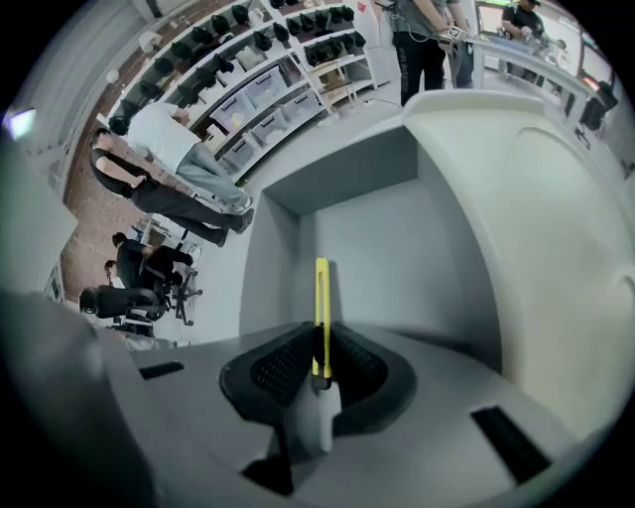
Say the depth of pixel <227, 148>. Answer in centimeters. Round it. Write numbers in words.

One hundred forty-one centimetres

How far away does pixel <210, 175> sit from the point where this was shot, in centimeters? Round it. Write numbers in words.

One hundred ten centimetres

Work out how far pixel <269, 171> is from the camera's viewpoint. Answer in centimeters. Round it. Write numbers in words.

One hundred sixty-five centimetres

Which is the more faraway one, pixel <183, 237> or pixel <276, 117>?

Pixel <183, 237>

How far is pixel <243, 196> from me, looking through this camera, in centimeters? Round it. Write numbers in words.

One hundred forty-six centimetres

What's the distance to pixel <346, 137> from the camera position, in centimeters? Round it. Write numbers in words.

One hundred thirty-four centimetres

